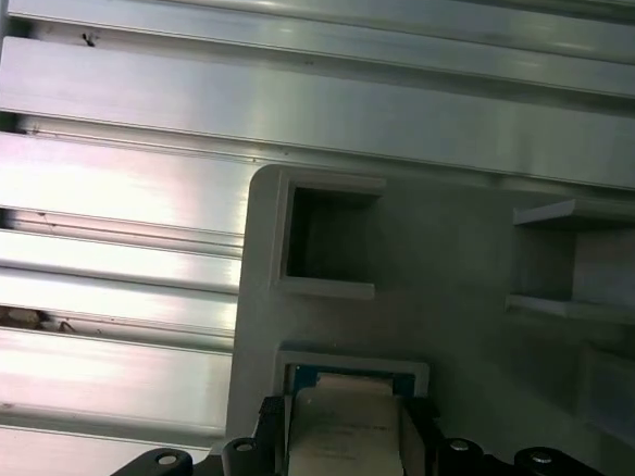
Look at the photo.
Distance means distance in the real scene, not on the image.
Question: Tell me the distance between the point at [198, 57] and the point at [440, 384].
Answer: Just about 167mm.

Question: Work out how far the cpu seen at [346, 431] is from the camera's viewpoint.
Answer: About 152mm from the camera.

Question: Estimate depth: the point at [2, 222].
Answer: Estimated at 178mm.

